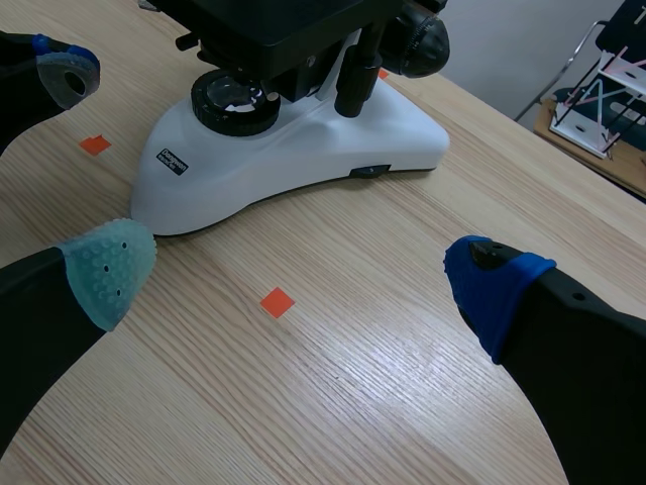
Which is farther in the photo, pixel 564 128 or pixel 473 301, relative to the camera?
pixel 564 128

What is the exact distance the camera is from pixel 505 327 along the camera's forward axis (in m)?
0.09

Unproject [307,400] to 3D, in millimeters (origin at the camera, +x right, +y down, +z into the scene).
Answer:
(-15, 110, 271)

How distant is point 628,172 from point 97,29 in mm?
1221

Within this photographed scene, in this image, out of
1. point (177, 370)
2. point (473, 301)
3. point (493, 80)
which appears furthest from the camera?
point (493, 80)

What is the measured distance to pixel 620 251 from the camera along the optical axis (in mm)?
413

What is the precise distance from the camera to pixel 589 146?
1044 mm

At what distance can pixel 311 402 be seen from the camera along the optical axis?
27.1cm

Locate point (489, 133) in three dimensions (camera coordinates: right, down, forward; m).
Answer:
(0.191, -0.127, 0.470)

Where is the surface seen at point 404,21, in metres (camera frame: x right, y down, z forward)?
(0.051, -0.150, 0.268)

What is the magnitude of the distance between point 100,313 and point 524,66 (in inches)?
58.48

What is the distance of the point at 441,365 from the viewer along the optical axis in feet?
1.00

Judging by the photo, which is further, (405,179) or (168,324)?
(405,179)

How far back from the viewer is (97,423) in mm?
238

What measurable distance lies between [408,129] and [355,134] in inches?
2.18

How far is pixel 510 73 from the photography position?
1.30m

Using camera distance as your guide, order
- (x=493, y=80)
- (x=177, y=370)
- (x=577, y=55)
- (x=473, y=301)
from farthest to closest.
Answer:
1. (x=493, y=80)
2. (x=577, y=55)
3. (x=177, y=370)
4. (x=473, y=301)

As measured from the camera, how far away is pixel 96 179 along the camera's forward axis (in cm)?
32.6

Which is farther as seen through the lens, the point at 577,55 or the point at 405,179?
the point at 577,55

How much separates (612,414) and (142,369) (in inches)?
10.41

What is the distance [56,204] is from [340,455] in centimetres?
28.4

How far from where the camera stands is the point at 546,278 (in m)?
0.09

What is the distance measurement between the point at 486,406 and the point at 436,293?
0.10 metres
